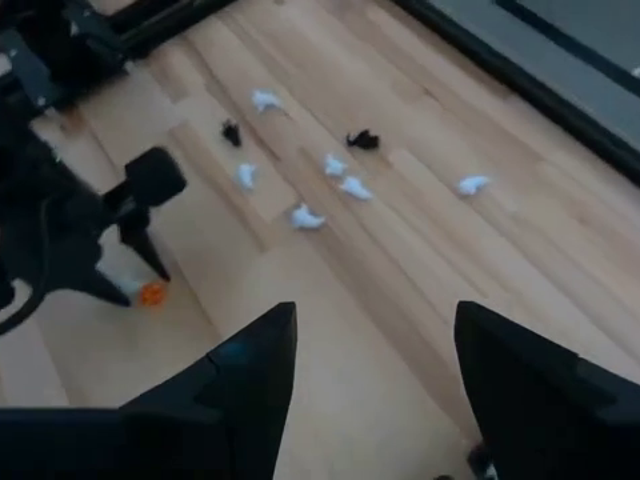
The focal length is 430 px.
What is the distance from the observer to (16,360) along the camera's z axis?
0.404 metres

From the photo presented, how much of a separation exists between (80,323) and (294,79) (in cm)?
34.3

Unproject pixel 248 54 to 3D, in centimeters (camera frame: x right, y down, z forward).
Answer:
(-8.7, -22.9, 53.7)

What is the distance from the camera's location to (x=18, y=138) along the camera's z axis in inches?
11.76

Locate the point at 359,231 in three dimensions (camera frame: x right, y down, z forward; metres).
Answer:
(0.038, -0.008, 0.413)

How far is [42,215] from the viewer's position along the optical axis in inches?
11.86

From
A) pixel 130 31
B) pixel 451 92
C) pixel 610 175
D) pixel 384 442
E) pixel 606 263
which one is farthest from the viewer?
pixel 130 31

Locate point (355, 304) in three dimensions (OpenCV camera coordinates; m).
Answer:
(0.032, 0.057, 0.383)

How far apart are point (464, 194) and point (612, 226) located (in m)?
0.134

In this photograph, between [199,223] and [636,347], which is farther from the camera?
[199,223]

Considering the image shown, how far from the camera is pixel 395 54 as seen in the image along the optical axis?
0.506 meters

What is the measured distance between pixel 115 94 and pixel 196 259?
0.264m

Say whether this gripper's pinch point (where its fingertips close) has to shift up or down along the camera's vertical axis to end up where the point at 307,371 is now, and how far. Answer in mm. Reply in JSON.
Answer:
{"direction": "down", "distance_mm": 91}

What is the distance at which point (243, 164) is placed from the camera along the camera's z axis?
0.453m

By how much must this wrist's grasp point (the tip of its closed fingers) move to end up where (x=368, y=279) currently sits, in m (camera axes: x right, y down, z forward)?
(0.030, 0.017, 0.283)

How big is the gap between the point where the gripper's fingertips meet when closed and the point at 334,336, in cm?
27.2

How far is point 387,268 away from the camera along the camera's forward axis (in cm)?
39.3

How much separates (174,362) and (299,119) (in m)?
0.280

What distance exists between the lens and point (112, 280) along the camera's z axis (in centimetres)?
42.6

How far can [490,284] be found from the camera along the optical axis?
374 millimetres

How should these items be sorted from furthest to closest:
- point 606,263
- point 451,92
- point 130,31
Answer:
point 130,31 > point 451,92 > point 606,263

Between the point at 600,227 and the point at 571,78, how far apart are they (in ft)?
4.655

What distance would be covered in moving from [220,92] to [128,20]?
18.5 cm

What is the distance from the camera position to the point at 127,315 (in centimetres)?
40.8

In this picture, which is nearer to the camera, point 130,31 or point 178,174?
point 178,174

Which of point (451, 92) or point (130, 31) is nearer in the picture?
point (451, 92)

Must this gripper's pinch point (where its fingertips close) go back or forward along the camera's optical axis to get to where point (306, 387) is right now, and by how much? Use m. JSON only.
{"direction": "forward", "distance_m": 0.250}
